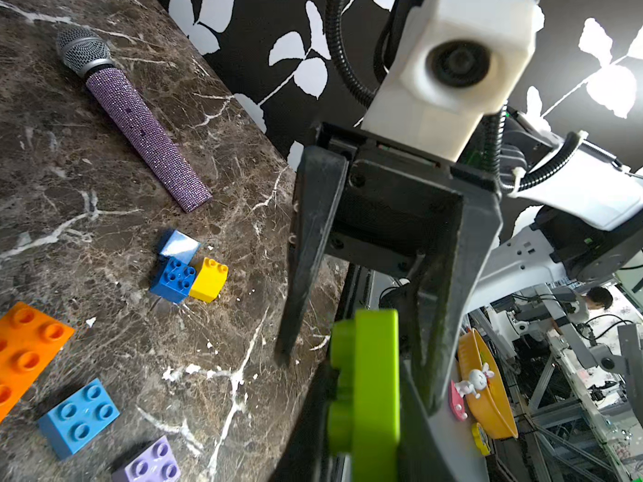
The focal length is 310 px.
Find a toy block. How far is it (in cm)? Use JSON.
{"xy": [75, 421], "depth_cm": 21.5}
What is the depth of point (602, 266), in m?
0.370
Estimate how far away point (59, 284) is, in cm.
26.3
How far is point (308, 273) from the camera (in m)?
0.120
